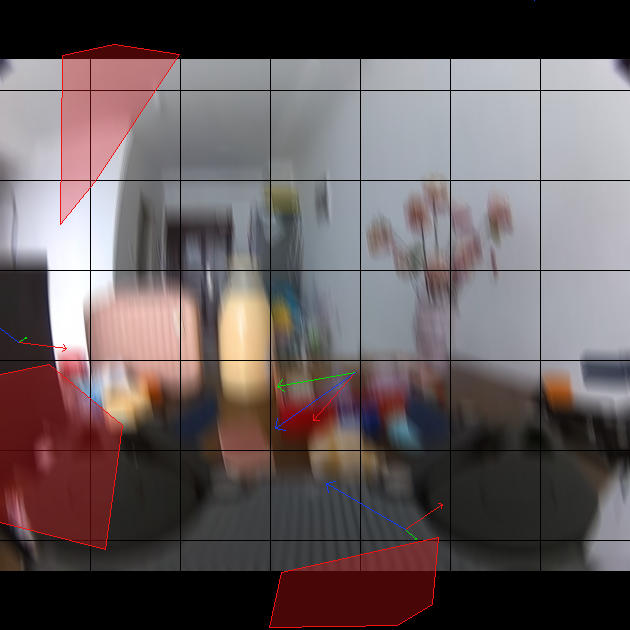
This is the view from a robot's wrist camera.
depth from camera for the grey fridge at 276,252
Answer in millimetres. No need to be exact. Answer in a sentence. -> The camera is separated from the grey fridge at 276,252 by 3291 millimetres.
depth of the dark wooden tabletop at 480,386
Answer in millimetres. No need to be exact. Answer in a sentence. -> The camera is separated from the dark wooden tabletop at 480,386 by 729 millimetres.
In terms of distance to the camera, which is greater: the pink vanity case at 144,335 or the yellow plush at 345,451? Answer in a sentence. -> Comparing the pink vanity case at 144,335 with the yellow plush at 345,451, the object at greater depth is the pink vanity case.
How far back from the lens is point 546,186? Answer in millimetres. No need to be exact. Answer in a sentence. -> Point 546,186 sits 579 millimetres from the camera.
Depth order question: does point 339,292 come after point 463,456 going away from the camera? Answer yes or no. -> Yes
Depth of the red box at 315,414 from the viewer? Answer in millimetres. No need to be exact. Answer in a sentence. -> In this image, the depth of the red box at 315,414 is roughly 501 millimetres.
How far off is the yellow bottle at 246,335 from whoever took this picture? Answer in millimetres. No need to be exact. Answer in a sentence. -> The yellow bottle at 246,335 has a depth from the camera of 680 millimetres.
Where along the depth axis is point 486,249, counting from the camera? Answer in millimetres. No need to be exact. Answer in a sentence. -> Point 486,249 appears at a camera distance of 865 millimetres.
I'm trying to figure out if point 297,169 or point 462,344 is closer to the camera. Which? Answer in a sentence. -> Looking at point 297,169 and point 462,344, the camera sits closer to point 462,344.
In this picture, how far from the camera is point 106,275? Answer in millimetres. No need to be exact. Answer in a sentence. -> From where the picture was taken, point 106,275 is about 2309 millimetres away.
